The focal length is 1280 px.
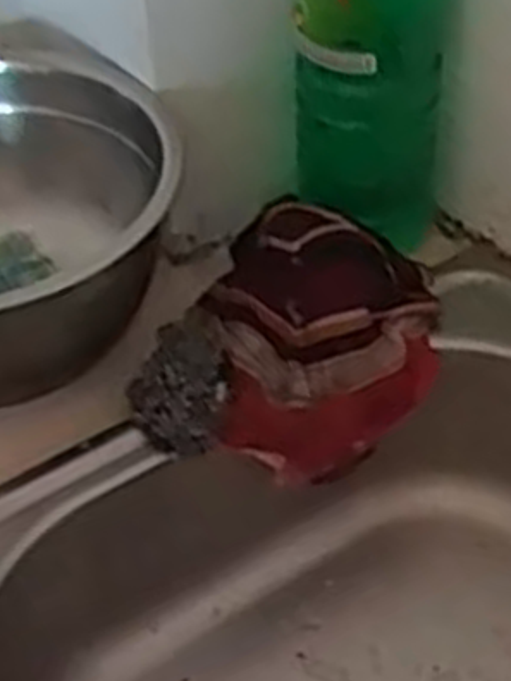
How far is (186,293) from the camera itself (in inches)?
30.49

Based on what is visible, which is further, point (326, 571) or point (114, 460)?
point (326, 571)

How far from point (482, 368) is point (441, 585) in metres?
0.123

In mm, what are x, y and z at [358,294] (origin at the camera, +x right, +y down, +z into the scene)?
(54, -23, 667)

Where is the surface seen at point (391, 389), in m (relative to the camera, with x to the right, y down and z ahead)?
(0.072, 0.026, 0.677)

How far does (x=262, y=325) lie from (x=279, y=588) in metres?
0.150

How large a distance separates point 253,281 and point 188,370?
0.089 metres

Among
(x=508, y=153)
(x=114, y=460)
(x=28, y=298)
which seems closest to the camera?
(x=28, y=298)

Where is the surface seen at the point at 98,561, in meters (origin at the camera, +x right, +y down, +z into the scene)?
(-0.082, 0.116, 0.669)

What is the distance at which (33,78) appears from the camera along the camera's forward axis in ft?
2.420

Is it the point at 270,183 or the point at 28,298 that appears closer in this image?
the point at 28,298

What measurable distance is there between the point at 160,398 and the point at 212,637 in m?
0.142

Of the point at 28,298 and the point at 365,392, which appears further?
the point at 365,392

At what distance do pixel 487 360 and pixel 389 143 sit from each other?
0.128 meters

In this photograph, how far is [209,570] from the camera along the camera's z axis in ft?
2.287

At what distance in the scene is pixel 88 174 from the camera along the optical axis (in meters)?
0.755

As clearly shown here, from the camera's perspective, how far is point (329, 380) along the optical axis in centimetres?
65.8

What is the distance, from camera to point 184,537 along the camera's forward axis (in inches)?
26.98

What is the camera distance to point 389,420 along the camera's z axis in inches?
27.01

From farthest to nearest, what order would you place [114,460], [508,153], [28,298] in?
[508,153] > [114,460] > [28,298]

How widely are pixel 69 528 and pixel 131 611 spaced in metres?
0.076

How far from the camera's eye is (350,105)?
27.18 inches

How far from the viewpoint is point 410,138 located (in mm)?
694
